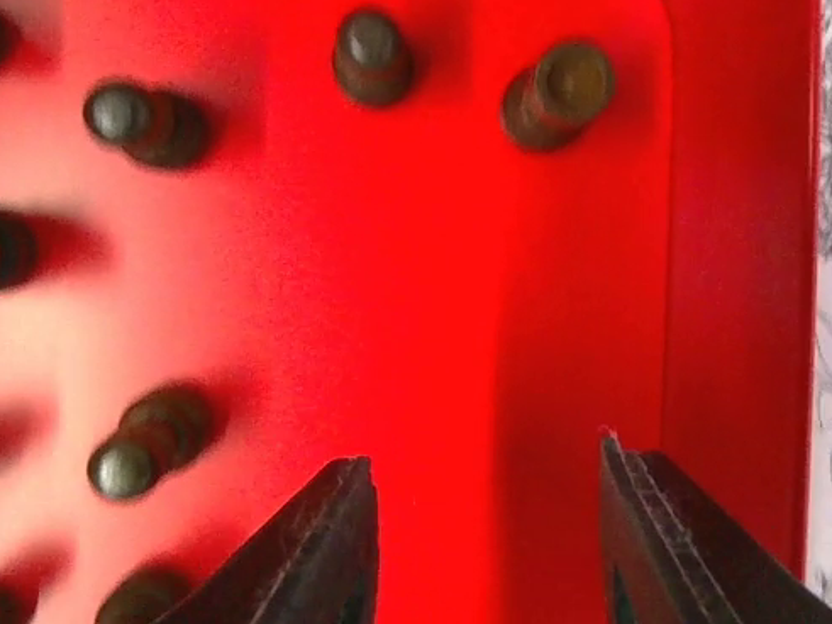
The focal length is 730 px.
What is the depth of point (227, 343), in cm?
13.9
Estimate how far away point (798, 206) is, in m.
0.10
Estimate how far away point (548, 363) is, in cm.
14.7
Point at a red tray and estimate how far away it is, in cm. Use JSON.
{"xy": [443, 299], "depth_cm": 14.4}
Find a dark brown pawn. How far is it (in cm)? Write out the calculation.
Position in the image: (558, 94)
Edge pixels: (531, 70), (586, 125)
Size in the image = sqrt((586 - 531)^2 + (125 - 70)^2) = 78 px
True size ≈ 1.2 cm
Depth = focal length * true size / size in the image = 730 * 1.2 / 78 = 11.2 cm
